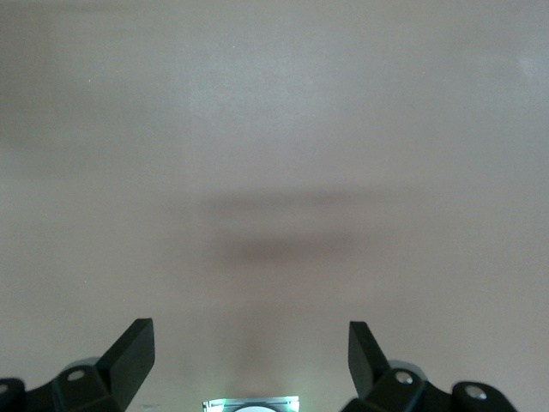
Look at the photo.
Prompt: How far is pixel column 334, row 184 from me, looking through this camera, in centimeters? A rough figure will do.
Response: 58 cm

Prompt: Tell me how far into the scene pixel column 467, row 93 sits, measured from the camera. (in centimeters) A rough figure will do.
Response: 55 cm

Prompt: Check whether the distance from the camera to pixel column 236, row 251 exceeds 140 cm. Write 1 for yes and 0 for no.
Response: 0

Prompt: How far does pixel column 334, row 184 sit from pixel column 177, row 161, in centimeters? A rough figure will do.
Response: 27 cm

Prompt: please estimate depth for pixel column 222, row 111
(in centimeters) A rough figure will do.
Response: 55 cm

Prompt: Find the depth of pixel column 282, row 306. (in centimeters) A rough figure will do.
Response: 63 cm

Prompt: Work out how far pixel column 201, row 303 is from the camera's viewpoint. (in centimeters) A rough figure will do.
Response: 62 cm

